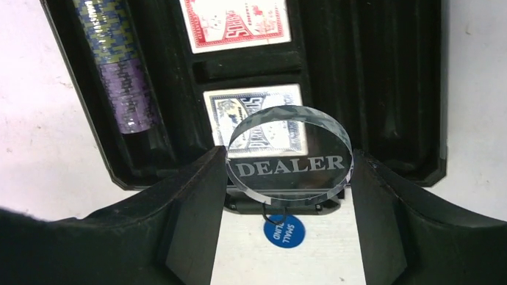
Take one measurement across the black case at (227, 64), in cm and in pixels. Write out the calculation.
Physical span: about 31.7 cm
Endpoints: (66, 64), (445, 64)
Span in the image = 445 - 66 = 379 px
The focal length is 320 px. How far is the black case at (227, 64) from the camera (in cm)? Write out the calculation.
Distance = focal length * physical span / span in the image = 320 * 31.7 / 379 = 26.8 cm
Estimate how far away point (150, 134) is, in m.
0.334
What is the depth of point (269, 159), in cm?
14.1
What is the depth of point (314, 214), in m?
0.342
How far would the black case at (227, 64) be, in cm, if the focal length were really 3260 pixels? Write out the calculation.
Distance = focal length * physical span / span in the image = 3260 * 31.7 / 379 = 272.7 cm
